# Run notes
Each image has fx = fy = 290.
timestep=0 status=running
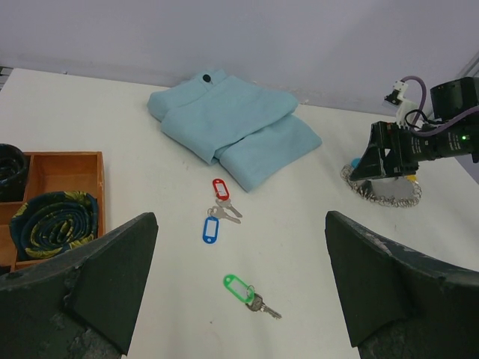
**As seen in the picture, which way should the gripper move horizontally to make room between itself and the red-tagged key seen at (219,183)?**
Right

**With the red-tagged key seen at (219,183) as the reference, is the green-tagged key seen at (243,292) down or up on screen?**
Down

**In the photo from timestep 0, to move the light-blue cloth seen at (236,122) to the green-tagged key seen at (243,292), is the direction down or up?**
Down

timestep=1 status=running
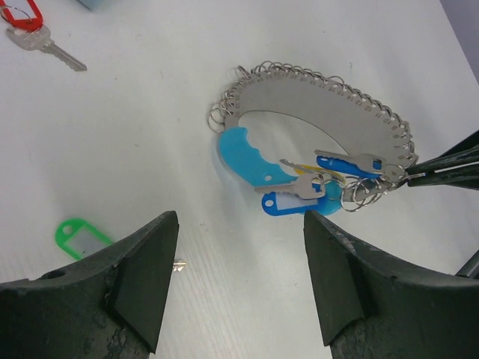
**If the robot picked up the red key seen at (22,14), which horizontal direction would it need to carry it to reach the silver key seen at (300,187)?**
Right

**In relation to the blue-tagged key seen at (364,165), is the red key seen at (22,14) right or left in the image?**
Left

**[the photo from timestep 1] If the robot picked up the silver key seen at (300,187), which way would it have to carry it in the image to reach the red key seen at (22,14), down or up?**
Up

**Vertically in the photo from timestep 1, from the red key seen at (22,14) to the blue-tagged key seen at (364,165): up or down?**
Down

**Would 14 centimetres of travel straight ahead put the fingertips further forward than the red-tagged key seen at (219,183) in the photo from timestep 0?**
No

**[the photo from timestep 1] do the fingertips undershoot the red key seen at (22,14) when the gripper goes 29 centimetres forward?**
No

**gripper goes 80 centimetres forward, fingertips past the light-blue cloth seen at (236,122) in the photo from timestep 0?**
Yes

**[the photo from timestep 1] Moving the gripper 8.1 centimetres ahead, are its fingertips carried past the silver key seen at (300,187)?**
Yes

